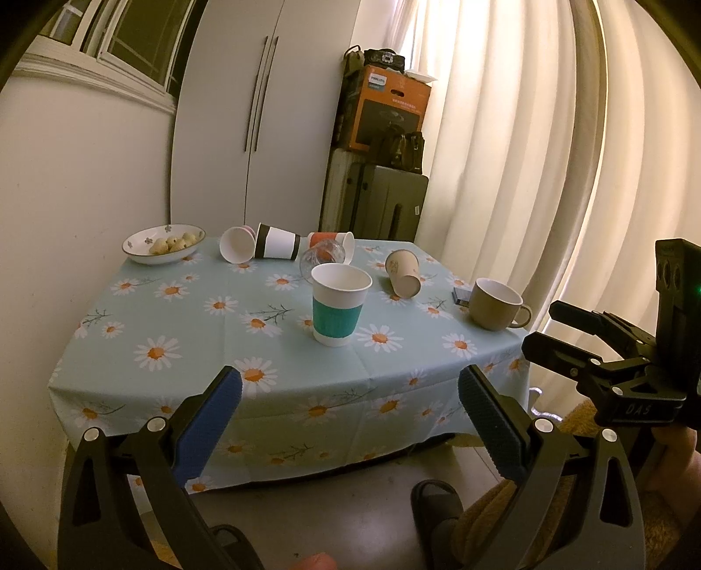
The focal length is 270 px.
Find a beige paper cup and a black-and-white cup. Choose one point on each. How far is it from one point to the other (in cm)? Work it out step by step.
Beige paper cup: at (402, 272), depth ≈ 48.3 cm
Black-and-white cup: at (276, 242), depth ≈ 52.6 cm
Gap across the image ≈ 25.2 cm
Depth gap = 52.6 - 48.3 = 4.3 cm
Straight-line distance = √(gap across the image² + depth gap²) = √(25.2² + 4.3²) = 25.6 cm
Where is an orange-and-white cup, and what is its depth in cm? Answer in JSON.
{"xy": [349, 246], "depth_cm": 58.1}
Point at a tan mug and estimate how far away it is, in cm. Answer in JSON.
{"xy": [497, 303], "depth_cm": 40.9}
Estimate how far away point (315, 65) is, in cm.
121.5
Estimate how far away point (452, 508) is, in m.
0.430
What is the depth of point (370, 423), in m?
0.357
